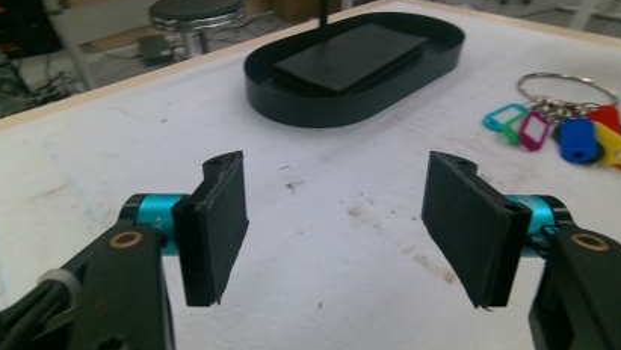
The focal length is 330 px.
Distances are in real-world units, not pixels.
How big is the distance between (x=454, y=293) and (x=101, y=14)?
1845 mm

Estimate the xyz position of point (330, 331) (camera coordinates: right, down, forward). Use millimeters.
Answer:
(10, 78, 163)

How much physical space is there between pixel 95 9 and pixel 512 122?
1.781 m

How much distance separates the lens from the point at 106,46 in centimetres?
206.0

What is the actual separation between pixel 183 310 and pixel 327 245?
0.286 ft

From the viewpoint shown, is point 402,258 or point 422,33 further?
point 422,33

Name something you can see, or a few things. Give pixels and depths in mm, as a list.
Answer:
- tags (561, 130): 275 mm

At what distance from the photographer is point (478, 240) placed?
0.264ft

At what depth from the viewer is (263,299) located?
0.577 feet

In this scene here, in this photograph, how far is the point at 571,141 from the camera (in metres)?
0.264

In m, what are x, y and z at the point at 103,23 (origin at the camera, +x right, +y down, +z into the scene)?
(-0.963, -0.706, 1.496)

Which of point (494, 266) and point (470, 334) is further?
point (470, 334)

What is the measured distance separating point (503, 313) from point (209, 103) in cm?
30.1

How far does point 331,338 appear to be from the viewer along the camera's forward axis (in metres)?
0.161

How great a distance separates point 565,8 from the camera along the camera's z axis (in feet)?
8.856

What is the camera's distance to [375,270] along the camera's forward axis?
0.188 meters

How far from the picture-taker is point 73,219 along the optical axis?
0.718 ft

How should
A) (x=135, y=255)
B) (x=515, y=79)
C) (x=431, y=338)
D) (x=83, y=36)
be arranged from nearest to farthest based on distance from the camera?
(x=135, y=255)
(x=431, y=338)
(x=515, y=79)
(x=83, y=36)
